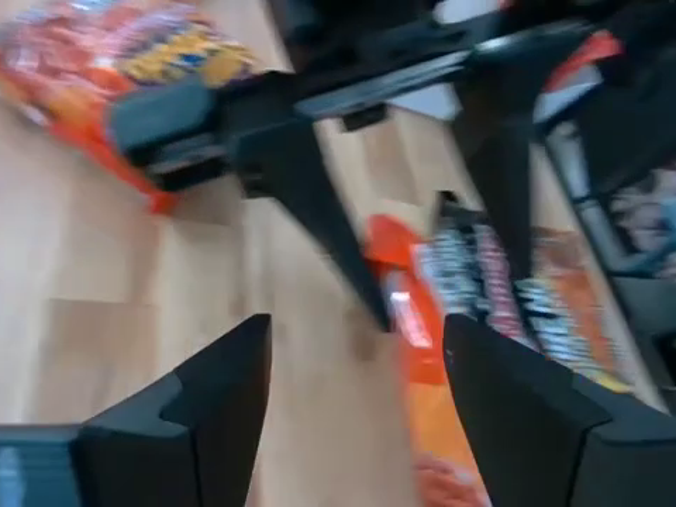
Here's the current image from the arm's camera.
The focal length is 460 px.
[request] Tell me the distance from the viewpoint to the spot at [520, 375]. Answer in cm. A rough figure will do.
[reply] 8 cm
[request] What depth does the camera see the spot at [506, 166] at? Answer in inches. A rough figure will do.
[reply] 6 in
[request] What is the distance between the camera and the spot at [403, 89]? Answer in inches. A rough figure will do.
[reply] 6 in
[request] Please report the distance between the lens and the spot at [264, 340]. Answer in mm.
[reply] 91 mm
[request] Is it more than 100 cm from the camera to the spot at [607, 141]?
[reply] Yes
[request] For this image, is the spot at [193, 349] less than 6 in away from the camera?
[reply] No
